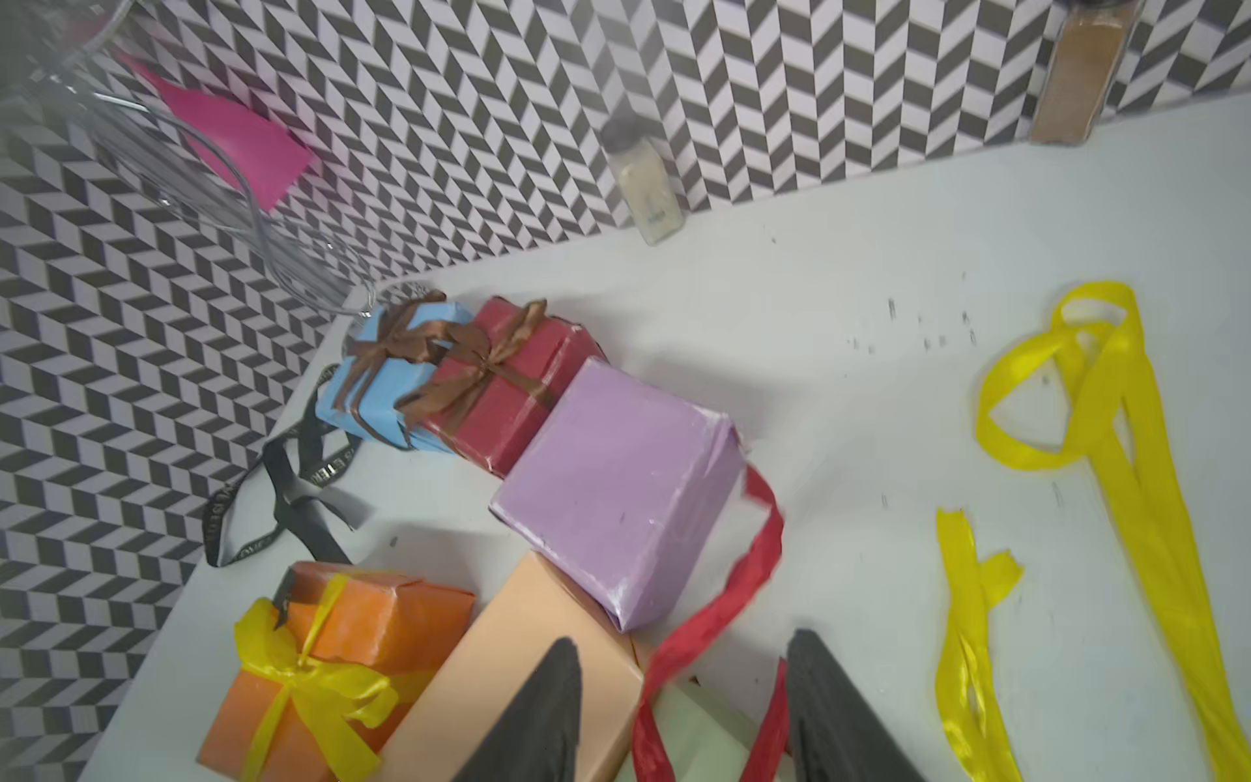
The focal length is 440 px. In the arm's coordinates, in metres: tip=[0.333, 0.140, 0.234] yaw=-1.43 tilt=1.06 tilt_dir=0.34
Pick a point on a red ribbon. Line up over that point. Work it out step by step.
Red ribbon: pixel (753, 568)
Spot straight below the gripper: (779, 688)
Gap right in the picture ≈ -0.008 m
Gap up in the picture ≈ 0.068 m
Picture right, in the arm's axes = (cos(yaw), sin(yaw)) = (cos(-1.43), sin(-1.43)) = (0.140, -0.990)
Picture up, in the arm's axes = (-sin(yaw), cos(yaw)) = (0.990, 0.140)
Move = gap right * picture right + gap up * picture up = -0.008 * (0.140, -0.990) + 0.068 * (0.990, 0.140) = (0.066, 0.017) m
New position = tip + move = (0.333, 0.140) + (0.066, 0.017) = (0.399, 0.157) m
Distance to move = sqrt(0.066^2 + 0.017^2) = 0.068 m
Already lined up (within 0.02 m)? 0.068 >= 0.02, so no
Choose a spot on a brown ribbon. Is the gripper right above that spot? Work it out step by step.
Brown ribbon: pixel (453, 395)
Spot straight below the gripper: (779, 688)
Gap right in the picture ≈ -0.233 m
Gap up in the picture ≈ 0.198 m
Picture right, in the arm's axes = (cos(yaw), sin(yaw)) = (cos(-1.43), sin(-1.43)) = (0.140, -0.990)
Picture up, in the arm's axes = (-sin(yaw), cos(yaw)) = (0.990, 0.140)
Move = gap right * picture right + gap up * picture up = -0.233 * (0.140, -0.990) + 0.198 * (0.990, 0.140) = (0.163, 0.258) m
New position = tip + move = (0.333, 0.140) + (0.163, 0.258) = (0.496, 0.398) m
Distance to move = sqrt(0.163^2 + 0.258^2) = 0.305 m
Lined up (within 0.02 m)? 0.305 >= 0.02, so no
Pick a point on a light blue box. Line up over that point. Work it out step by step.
Light blue box: pixel (401, 376)
Spot straight below the gripper: (779, 688)
Gap right in the picture ≈ -0.305 m
Gap up in the picture ≈ 0.233 m
Picture right, in the arm's axes = (cos(yaw), sin(yaw)) = (cos(-1.43), sin(-1.43)) = (0.140, -0.990)
Picture up, in the arm's axes = (-sin(yaw), cos(yaw)) = (0.990, 0.140)
Move = gap right * picture right + gap up * picture up = -0.305 * (0.140, -0.990) + 0.233 * (0.990, 0.140) = (0.188, 0.335) m
New position = tip + move = (0.333, 0.140) + (0.188, 0.335) = (0.521, 0.475) m
Distance to move = sqrt(0.188^2 + 0.335^2) = 0.384 m
Already lined up (within 0.02 m)? 0.384 >= 0.02, so no
